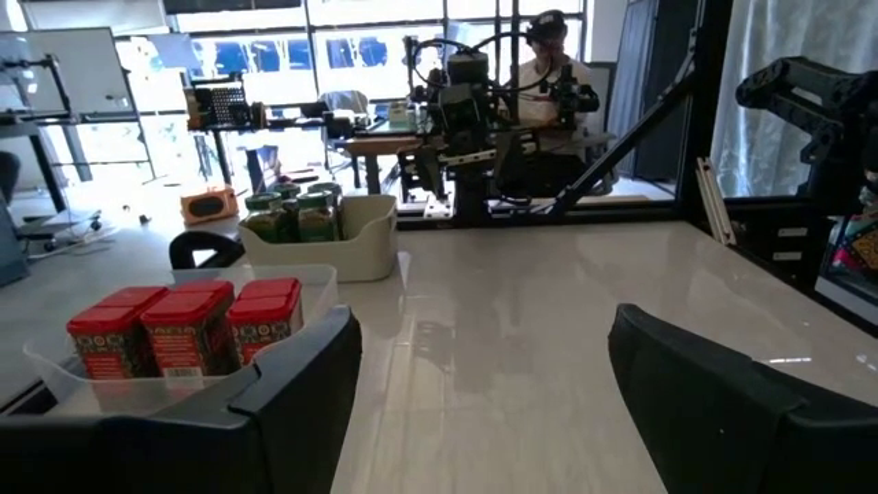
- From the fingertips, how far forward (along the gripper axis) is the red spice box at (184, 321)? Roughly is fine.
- 0.17m
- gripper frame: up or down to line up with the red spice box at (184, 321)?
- down
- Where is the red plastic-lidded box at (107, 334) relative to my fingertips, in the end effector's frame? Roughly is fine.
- 0.25m left, then 0.11m down, then 0.17m forward
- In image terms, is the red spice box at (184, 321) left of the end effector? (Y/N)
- Y
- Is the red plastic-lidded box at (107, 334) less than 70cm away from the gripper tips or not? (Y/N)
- Y
